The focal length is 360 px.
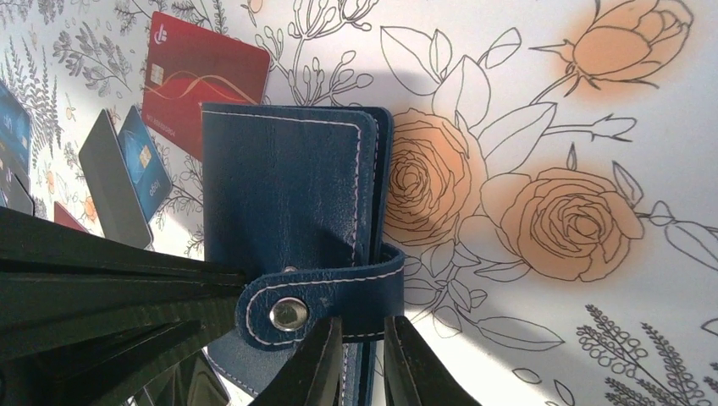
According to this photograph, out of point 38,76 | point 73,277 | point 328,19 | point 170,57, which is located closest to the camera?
point 73,277

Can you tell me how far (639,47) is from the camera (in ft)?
0.24

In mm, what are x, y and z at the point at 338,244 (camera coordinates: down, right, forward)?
(11, -6, 100)

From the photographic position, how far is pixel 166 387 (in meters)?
0.20

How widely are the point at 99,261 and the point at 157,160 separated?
3.78 inches

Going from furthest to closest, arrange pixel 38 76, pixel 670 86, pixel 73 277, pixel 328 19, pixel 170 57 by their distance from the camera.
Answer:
1. pixel 38 76
2. pixel 170 57
3. pixel 328 19
4. pixel 73 277
5. pixel 670 86

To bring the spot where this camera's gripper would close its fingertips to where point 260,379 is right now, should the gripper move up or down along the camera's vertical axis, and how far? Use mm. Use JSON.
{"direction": "down", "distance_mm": 29}

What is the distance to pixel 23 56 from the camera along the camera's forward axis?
27.6 centimetres

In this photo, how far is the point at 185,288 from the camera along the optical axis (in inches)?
4.24

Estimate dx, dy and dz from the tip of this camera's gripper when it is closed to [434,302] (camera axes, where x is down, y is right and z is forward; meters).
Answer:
(-0.006, 0.019, 0.009)

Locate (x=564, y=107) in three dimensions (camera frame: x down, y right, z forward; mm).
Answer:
(-22, 46, 81)

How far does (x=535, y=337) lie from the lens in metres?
0.09

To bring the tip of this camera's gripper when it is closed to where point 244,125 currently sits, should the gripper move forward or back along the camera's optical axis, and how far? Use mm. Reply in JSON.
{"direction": "forward", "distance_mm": 20}

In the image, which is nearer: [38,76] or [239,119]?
[239,119]

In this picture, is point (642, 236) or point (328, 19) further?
point (328, 19)

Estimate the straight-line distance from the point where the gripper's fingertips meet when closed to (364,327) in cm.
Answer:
0.2

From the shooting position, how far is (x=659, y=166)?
7.3 cm

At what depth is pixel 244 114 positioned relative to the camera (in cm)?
11.5

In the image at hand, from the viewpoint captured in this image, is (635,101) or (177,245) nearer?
(635,101)

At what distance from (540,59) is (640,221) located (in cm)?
4.1

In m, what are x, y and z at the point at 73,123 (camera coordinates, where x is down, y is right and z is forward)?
(-0.055, -0.190, 0.238)

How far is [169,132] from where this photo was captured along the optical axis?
17.2 cm

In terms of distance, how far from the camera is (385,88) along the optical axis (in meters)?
0.11

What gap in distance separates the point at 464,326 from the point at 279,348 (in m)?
0.05

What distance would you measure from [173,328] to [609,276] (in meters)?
0.12

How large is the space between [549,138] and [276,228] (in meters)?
0.08

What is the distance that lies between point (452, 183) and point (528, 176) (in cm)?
1.9
